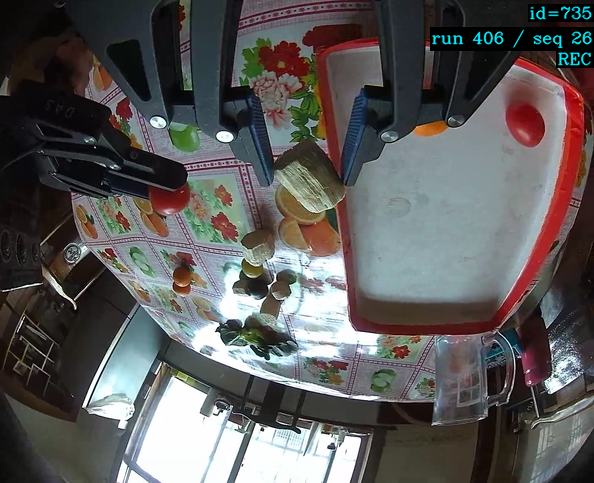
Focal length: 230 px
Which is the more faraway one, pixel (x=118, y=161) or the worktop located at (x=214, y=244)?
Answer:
the worktop located at (x=214, y=244)
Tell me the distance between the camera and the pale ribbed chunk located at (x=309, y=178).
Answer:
10.9 centimeters
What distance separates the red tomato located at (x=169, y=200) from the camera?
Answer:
12.5 centimeters
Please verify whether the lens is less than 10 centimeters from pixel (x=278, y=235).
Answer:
no
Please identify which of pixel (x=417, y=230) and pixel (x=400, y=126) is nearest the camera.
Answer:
pixel (x=400, y=126)
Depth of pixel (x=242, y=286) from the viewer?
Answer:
30.0 centimeters
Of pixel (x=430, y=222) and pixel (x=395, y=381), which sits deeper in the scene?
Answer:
pixel (x=395, y=381)
